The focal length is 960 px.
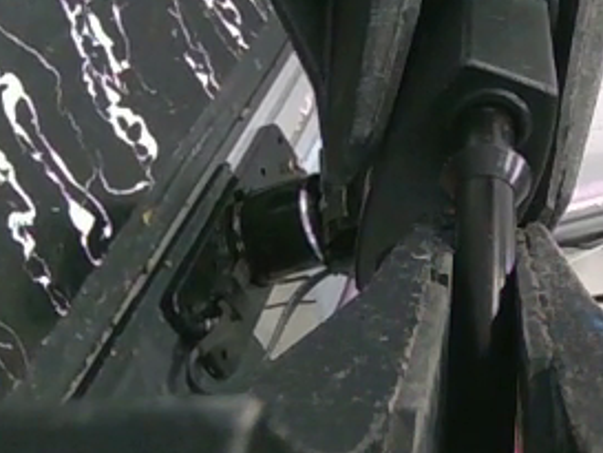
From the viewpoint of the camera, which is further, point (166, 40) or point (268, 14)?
point (268, 14)

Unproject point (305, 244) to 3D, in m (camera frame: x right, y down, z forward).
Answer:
(0.005, 0.011, 0.642)

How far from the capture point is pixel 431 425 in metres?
0.073

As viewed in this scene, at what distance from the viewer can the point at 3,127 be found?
519mm

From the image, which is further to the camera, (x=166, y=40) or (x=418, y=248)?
(x=166, y=40)

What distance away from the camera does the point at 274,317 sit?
696 millimetres

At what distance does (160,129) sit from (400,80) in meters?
0.483

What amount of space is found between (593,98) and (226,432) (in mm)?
148

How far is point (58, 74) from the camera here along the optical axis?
0.561m

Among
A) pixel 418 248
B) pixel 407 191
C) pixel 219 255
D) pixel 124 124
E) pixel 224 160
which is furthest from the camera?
pixel 224 160

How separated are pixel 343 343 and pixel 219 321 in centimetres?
53.2

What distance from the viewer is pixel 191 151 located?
25.70 inches

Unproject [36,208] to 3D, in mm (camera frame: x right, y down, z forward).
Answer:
(-131, -11, 525)

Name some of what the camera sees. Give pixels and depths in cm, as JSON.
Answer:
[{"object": "key", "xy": [480, 204], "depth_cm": 13.0}]

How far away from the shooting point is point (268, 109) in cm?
74.8

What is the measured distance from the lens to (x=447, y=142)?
148mm

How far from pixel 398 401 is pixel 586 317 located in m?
0.029

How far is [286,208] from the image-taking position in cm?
64.9
